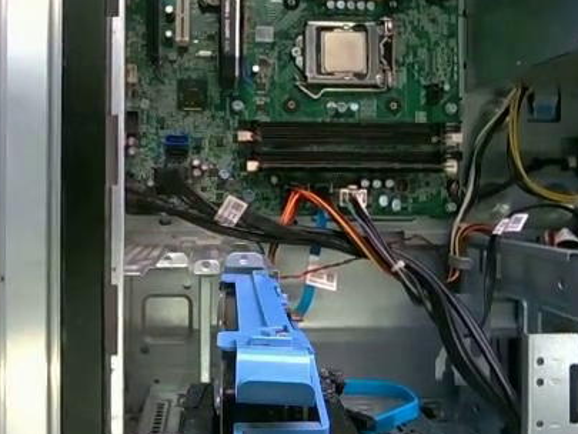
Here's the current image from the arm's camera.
<question>What's the z-distance of the point at (x=344, y=271) from the camera?
(a) 0.723 m (b) 0.438 m</question>
<answer>b</answer>
<question>Estimate depth: the point at (x=20, y=93).
(a) 0.187 m (b) 0.843 m (c) 0.397 m</question>
<answer>c</answer>
<question>Looking at this photo, what's the depth of the point at (x=461, y=22)?
(a) 0.237 m (b) 0.429 m</question>
<answer>b</answer>
<question>The point at (x=269, y=400) — depth?
(a) 0.127 m (b) 0.267 m (c) 0.060 m</question>
<answer>a</answer>
